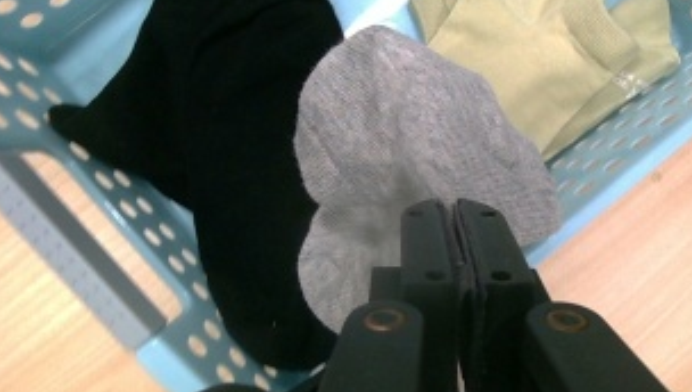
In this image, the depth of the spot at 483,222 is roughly 9.7 centimeters.
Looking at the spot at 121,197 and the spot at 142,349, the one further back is the spot at 121,197.
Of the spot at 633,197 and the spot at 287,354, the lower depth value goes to the spot at 287,354.
